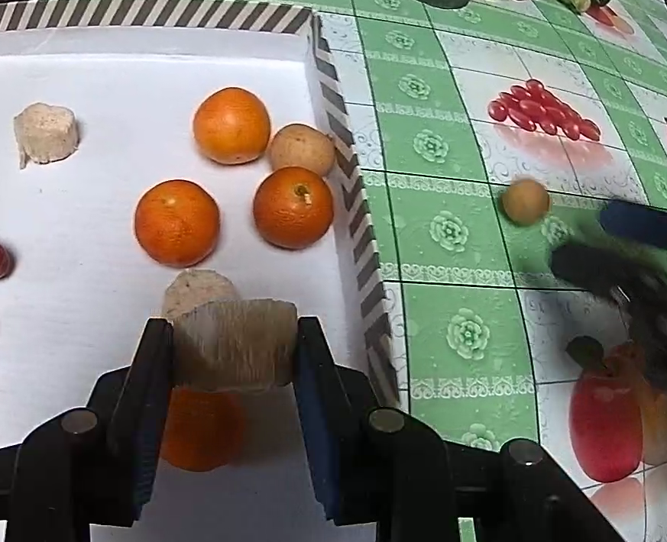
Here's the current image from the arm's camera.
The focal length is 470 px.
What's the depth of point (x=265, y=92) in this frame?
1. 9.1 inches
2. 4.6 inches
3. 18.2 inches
1

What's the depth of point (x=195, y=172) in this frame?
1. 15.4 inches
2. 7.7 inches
2

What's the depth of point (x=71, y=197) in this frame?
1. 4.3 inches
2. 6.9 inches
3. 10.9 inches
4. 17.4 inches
2

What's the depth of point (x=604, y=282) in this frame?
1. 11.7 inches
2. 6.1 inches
2

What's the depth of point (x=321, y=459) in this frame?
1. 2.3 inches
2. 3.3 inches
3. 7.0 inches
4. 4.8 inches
2

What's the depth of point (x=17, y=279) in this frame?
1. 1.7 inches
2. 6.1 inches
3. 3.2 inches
2

